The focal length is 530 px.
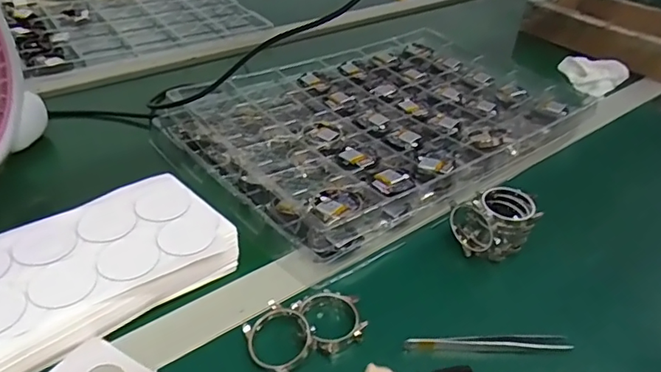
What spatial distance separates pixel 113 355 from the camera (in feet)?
1.219

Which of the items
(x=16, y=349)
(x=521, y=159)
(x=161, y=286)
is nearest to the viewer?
(x=16, y=349)

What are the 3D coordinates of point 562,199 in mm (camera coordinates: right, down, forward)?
(291, 17, 671)

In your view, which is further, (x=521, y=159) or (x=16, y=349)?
(x=521, y=159)

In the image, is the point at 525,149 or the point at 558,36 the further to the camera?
the point at 558,36

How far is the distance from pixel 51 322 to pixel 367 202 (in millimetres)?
267

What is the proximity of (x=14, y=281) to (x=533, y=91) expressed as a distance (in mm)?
605

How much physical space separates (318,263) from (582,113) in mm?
405

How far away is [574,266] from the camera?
26.43 inches

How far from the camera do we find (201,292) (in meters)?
0.452

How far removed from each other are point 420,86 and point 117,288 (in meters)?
0.466

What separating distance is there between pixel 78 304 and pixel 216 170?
0.642ft

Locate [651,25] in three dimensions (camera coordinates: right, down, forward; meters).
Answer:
(0.564, -0.282, 0.941)

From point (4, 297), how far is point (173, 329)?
116 mm

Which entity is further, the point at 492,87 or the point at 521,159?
the point at 492,87

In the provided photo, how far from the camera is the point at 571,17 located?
88.0cm

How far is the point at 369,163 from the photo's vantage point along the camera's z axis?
1.806ft

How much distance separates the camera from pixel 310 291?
17.12 inches

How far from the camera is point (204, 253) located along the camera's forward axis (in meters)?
0.418

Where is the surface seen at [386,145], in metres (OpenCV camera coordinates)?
(0.061, -0.044, 0.581)

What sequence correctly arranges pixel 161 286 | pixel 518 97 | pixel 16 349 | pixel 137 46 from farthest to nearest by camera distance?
pixel 137 46 → pixel 518 97 → pixel 161 286 → pixel 16 349

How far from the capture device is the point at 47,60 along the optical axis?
709 mm

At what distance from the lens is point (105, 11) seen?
0.865 metres
